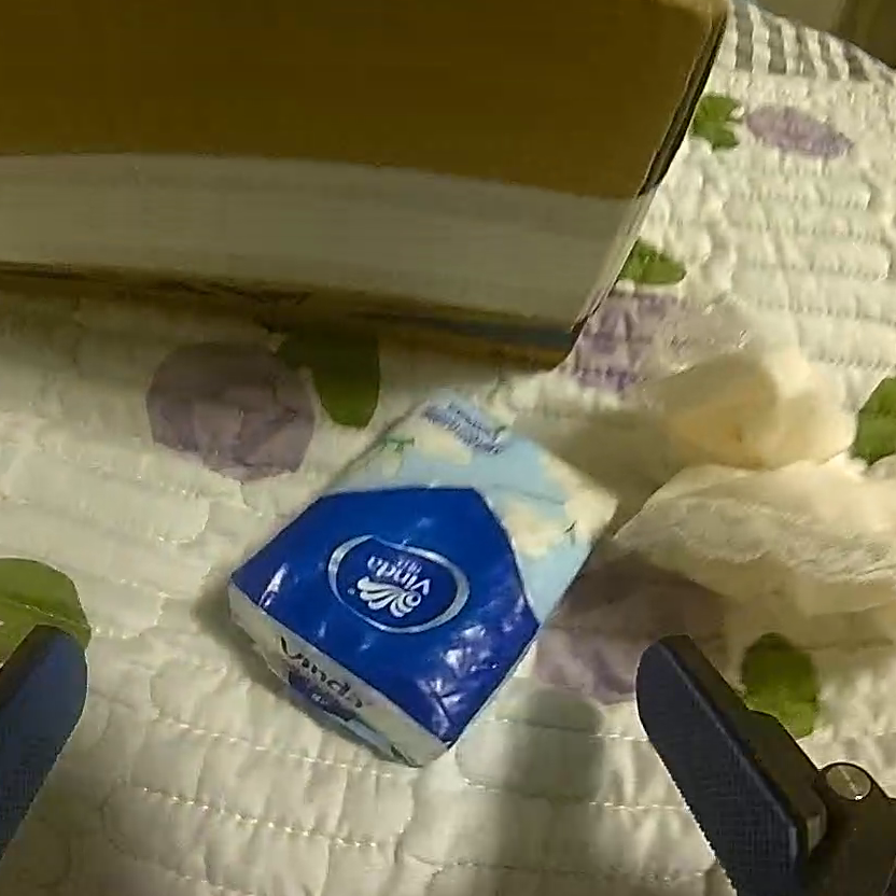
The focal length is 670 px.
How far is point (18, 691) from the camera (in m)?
0.084
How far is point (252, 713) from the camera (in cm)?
12.6
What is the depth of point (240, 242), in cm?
13.9
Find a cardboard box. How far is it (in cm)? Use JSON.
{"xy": [529, 85], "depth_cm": 9.1}
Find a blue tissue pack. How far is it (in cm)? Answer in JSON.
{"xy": [397, 601], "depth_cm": 12.0}
